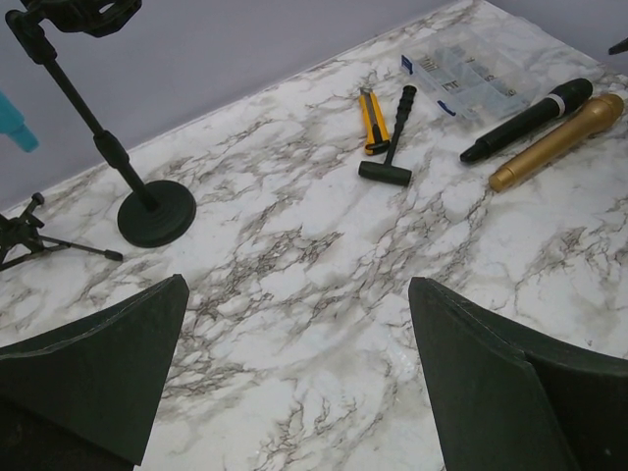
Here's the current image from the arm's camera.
**Question:** I need to center on the black mallet at x=380, y=172. Shift left or right? Answer in a sentence.
**Answer:** To grasp the black mallet at x=380, y=172, the jaws have to slide right.

**Question:** how far do I still have to push forward to be even with the black mallet at x=380, y=172
A rough figure will do. Answer in a sentence.
**Answer:** The gripper's remaining advance to be level with the black mallet at x=380, y=172 is 332 mm.

